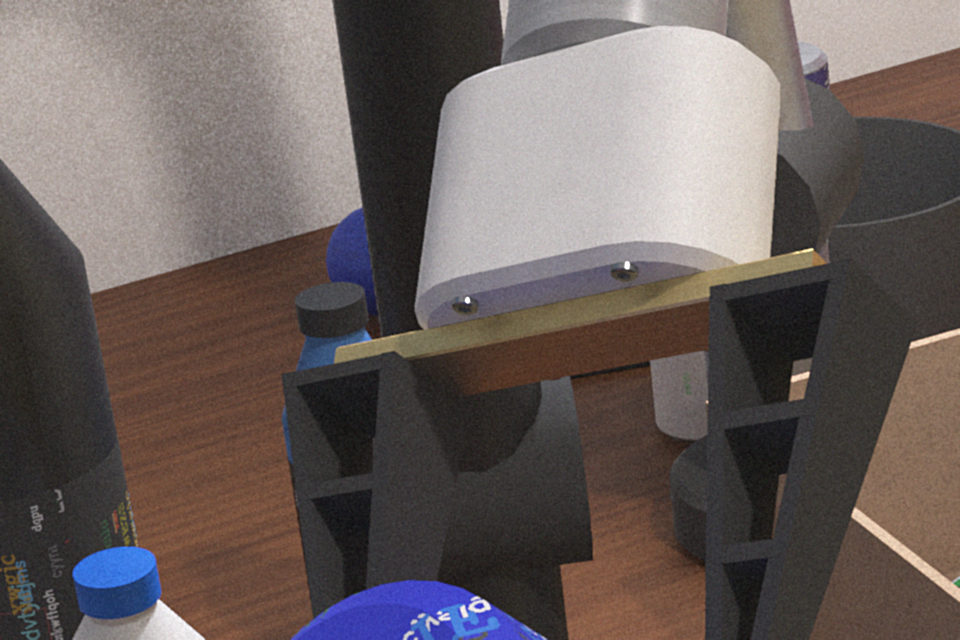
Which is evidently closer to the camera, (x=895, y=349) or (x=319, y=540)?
(x=895, y=349)

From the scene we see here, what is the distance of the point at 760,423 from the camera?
425 mm

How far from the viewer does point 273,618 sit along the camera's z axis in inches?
47.45

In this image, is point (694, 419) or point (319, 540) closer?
point (319, 540)

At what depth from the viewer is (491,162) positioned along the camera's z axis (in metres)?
0.473

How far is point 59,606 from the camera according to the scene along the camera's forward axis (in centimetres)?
102.0

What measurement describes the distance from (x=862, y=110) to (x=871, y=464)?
0.672 m

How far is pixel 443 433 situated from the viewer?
484 millimetres

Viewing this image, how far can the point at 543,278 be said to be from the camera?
45.7cm

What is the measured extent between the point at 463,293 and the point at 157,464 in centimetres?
92.7

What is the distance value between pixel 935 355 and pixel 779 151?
114 mm

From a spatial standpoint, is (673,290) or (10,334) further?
(10,334)

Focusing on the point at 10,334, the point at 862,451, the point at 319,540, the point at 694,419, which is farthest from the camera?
the point at 694,419

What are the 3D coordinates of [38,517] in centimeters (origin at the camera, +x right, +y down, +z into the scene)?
(-17.3, 7.7, 100.4)

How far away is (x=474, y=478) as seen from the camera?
0.851m

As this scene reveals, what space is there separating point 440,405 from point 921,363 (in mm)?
666

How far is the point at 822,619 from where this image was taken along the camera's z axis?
1.032 metres

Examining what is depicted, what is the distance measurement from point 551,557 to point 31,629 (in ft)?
0.844

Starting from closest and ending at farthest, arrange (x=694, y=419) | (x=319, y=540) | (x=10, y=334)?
(x=319, y=540)
(x=10, y=334)
(x=694, y=419)

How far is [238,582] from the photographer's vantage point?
4.073 feet

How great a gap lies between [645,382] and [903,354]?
37.74 inches

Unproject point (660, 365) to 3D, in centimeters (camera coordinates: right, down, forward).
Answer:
(9.2, 2.3, 131.1)

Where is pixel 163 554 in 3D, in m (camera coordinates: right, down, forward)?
(-0.158, 0.117, 1.277)
